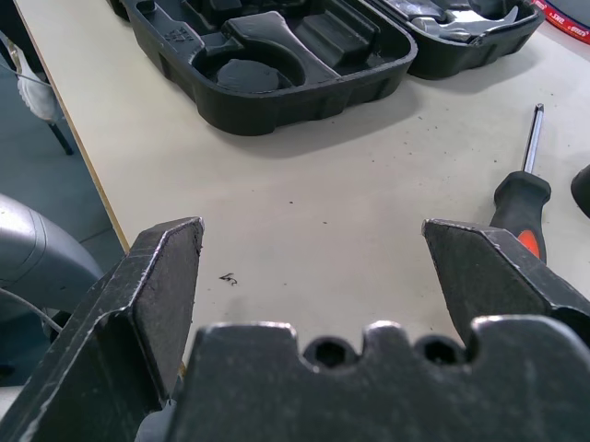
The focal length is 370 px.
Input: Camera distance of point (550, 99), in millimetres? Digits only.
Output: 256
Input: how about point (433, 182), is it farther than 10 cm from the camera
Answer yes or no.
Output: yes
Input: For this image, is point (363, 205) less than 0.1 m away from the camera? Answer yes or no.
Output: no
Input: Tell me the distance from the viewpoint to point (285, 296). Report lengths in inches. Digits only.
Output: 5.4
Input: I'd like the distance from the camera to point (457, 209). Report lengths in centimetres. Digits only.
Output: 18.0
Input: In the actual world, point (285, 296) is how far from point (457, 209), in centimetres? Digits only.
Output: 10.1
